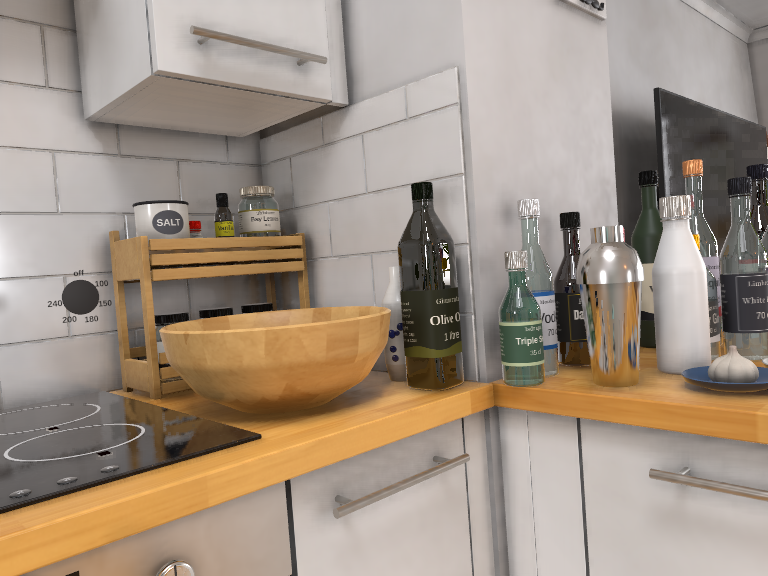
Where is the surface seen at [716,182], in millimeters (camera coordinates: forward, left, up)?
(2739, -1503, 477)

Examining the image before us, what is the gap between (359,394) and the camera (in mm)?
922

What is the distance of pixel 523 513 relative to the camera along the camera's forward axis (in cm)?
93.4

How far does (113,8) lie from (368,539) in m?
0.878

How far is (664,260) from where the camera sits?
894 mm

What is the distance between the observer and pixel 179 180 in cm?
120.7

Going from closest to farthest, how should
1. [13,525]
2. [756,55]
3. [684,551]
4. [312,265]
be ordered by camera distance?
[13,525] → [684,551] → [312,265] → [756,55]

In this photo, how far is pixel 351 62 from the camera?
1.106m

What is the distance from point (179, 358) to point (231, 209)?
0.561 meters

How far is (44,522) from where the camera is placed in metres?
0.504

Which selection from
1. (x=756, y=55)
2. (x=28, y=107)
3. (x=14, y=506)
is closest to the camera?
(x=14, y=506)

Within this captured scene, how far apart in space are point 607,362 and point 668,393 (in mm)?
87

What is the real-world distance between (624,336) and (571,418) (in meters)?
0.138

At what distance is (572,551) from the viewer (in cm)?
87.7

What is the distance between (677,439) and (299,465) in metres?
0.468

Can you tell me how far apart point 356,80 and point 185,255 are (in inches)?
17.19

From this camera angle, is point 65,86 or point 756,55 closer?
point 65,86

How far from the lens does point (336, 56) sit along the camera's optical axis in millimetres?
1090

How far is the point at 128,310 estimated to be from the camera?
1.130 meters

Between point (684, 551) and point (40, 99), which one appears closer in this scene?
point (684, 551)

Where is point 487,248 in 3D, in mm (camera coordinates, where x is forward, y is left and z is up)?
(949, -162, 62)

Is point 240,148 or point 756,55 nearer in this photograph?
point 240,148

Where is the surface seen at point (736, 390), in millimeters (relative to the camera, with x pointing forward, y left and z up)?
(754, -438, -127)
